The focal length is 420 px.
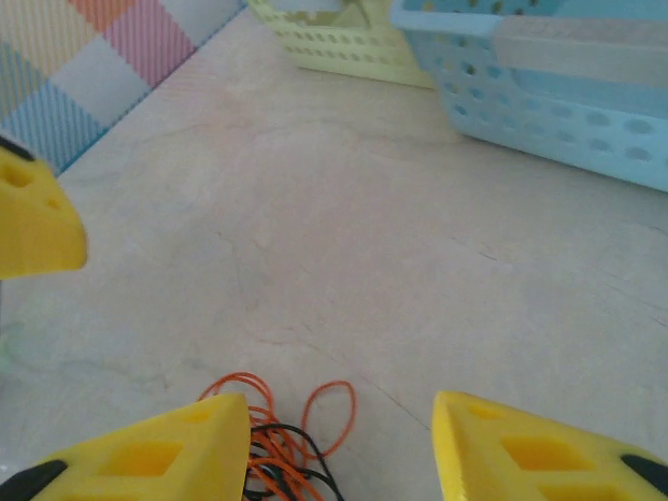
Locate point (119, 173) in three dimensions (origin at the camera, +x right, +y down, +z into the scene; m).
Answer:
(-0.233, -0.084, 0.458)

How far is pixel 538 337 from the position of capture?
0.171 metres

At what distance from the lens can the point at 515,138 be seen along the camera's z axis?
21.1 cm

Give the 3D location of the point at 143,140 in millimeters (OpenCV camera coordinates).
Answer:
(-215, -125, 475)

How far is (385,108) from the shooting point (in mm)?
299

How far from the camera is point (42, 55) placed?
522mm

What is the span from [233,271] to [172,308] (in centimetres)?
5.2

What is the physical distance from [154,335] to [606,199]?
0.273 m

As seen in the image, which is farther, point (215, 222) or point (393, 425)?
point (215, 222)

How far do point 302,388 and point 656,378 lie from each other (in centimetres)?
14.4

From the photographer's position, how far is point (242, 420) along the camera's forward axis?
3.47 inches

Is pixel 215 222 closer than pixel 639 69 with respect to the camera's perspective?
No

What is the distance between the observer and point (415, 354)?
19.1cm

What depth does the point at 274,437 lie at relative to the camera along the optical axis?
182 mm

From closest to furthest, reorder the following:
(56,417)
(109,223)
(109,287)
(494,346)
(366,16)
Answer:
(494,346), (366,16), (56,417), (109,287), (109,223)

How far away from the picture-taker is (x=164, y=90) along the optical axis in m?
0.530

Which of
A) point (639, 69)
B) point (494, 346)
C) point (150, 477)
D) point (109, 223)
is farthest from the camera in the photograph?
point (109, 223)

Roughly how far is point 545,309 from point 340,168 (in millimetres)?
161

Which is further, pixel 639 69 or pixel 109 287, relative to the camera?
pixel 109 287

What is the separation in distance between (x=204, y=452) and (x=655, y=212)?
0.195 metres

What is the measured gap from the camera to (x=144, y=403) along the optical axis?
25.3 cm

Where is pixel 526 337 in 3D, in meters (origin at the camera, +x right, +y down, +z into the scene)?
(0.079, 0.036, 0.173)

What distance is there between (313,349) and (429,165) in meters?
0.126
